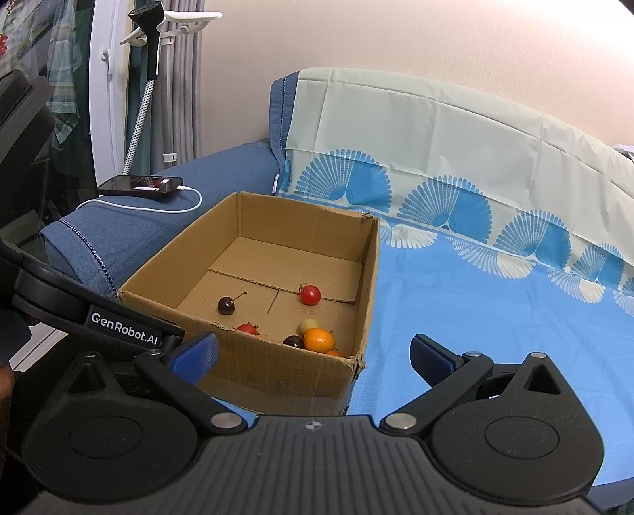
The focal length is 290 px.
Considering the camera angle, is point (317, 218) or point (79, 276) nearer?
point (79, 276)

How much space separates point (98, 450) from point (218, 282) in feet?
1.524

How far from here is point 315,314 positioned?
0.452 meters

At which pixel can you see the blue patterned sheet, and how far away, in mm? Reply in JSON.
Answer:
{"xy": [495, 317], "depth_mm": 507}

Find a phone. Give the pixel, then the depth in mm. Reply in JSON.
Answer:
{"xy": [141, 185], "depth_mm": 448}

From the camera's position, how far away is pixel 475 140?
0.661 m

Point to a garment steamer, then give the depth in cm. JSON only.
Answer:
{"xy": [149, 44], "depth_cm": 59.8}

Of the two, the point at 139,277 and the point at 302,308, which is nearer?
the point at 139,277

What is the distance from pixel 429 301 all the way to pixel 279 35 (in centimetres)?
97.6

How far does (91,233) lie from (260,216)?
1.076ft

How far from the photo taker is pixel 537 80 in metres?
0.585

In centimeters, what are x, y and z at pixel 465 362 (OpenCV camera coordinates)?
(5.1, 3.3, 8.7)

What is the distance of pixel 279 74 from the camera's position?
2.908 ft

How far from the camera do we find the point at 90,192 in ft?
3.642

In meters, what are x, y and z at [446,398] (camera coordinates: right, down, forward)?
(0.034, 0.034, 0.065)

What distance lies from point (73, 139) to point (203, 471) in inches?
65.70

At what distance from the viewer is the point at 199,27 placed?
60.9 centimetres

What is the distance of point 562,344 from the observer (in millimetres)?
436

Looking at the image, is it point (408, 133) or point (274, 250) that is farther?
point (408, 133)

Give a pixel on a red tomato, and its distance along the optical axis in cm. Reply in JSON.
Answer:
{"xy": [309, 294], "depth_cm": 45.9}

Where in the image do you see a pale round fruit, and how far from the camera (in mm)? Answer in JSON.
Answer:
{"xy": [308, 326], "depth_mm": 396}

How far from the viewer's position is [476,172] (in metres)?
0.689

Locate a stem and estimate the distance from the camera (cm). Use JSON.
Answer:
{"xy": [240, 295], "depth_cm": 46.8}
